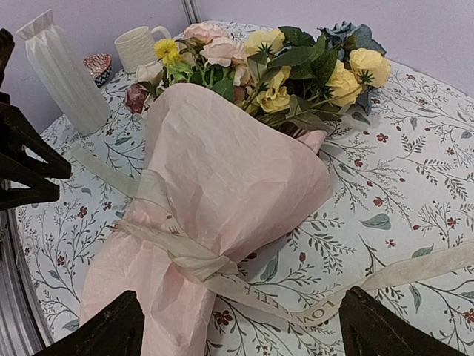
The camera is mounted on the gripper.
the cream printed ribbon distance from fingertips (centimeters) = 6.8
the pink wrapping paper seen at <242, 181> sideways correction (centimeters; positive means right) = 0.3
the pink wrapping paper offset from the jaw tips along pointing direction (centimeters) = 13.3
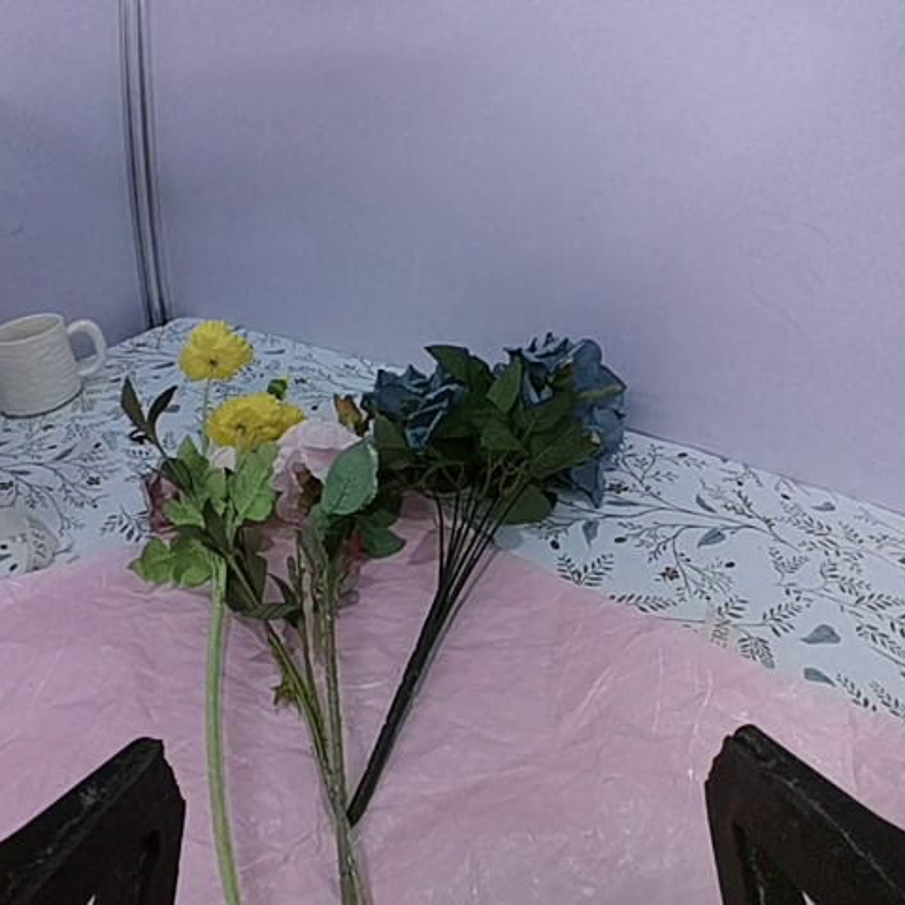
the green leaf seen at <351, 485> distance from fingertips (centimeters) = 32.2
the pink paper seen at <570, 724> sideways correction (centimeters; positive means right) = 6.9
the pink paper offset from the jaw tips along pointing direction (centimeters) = 15.5
